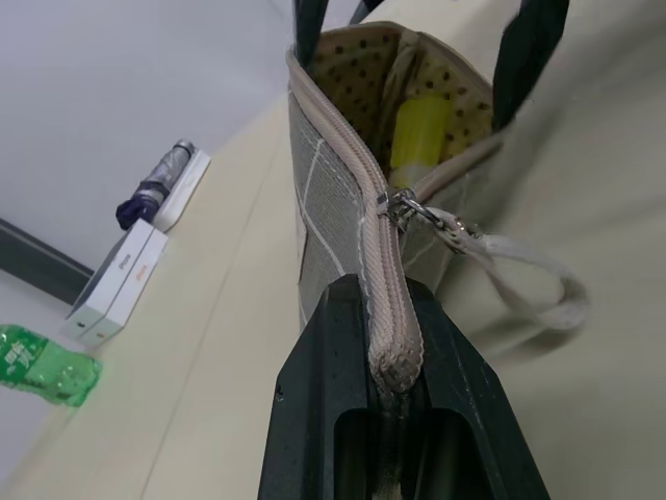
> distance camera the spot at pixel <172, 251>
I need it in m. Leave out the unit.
0.584
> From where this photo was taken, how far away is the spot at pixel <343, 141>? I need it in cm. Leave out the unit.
10.6
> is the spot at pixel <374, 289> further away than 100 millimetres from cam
no
